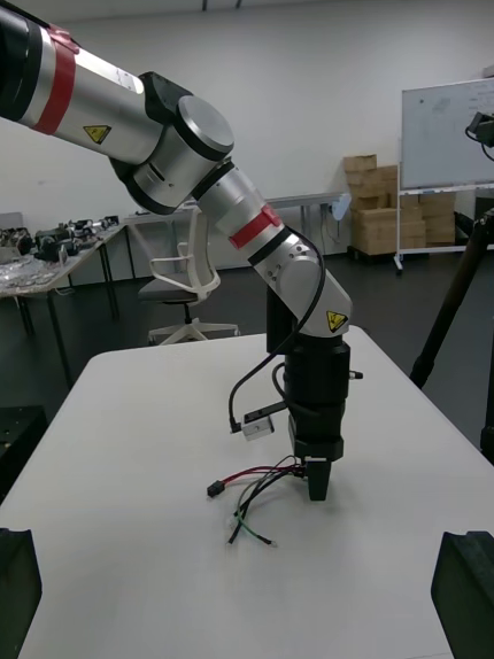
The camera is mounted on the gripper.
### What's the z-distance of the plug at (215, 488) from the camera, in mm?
approximately 643 mm

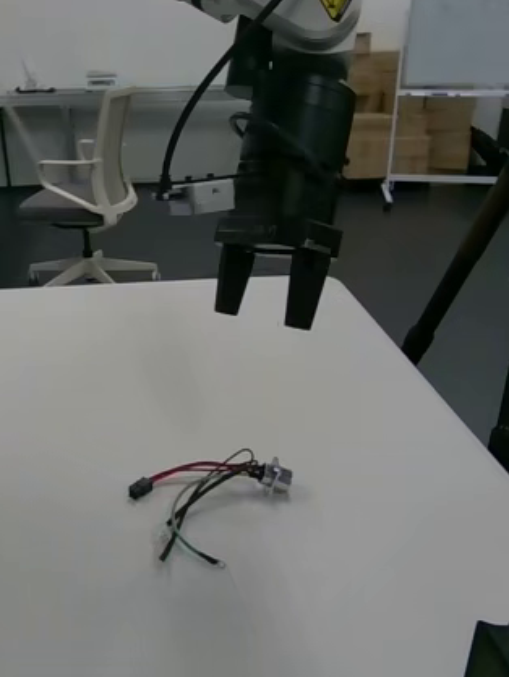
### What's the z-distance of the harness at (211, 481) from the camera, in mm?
approximately 676 mm

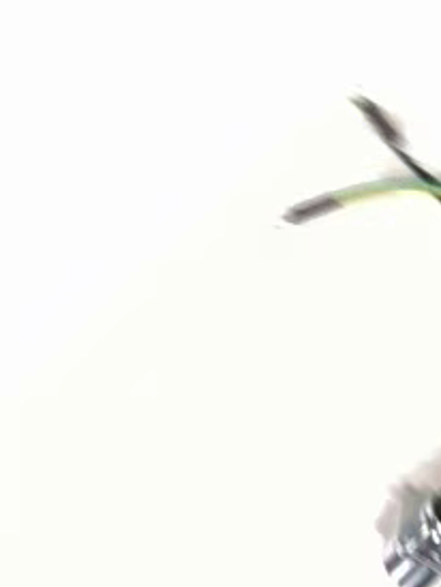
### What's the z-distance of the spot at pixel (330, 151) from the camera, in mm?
approximately 319 mm

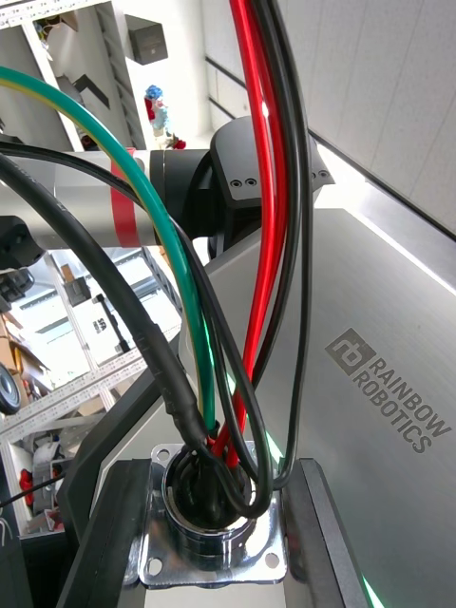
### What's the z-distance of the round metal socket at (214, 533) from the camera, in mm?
approximately 84 mm

